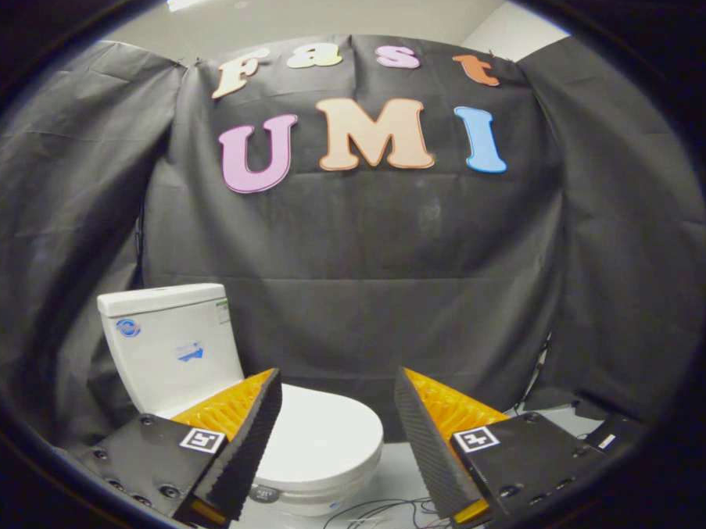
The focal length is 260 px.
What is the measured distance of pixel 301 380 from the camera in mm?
793

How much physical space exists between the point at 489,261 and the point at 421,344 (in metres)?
0.374

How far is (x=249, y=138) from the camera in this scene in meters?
0.746

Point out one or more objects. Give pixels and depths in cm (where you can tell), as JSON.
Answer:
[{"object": "lid", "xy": [320, 437]}, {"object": "bowl", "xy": [308, 495]}, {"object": "pale floor", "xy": [398, 473]}, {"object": "black cloth wall", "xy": [356, 249], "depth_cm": 75.2}, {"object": "cable", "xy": [347, 516]}]

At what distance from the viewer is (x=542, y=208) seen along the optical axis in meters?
0.704

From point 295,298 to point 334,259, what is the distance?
186 mm

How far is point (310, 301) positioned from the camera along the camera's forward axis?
0.771 m

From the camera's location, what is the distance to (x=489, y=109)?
65.7 centimetres

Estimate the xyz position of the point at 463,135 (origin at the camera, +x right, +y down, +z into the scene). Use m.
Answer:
(0.360, -0.483, 0.677)

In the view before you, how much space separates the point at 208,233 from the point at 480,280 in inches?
36.30

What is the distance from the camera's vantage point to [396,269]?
753 mm

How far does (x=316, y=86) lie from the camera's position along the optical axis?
2.242 feet

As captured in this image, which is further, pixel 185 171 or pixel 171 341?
pixel 185 171

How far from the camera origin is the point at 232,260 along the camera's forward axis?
77.7 centimetres

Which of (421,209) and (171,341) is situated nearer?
(171,341)

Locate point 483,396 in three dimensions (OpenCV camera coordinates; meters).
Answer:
(0.494, 0.555, 0.741)

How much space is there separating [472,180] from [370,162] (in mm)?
321
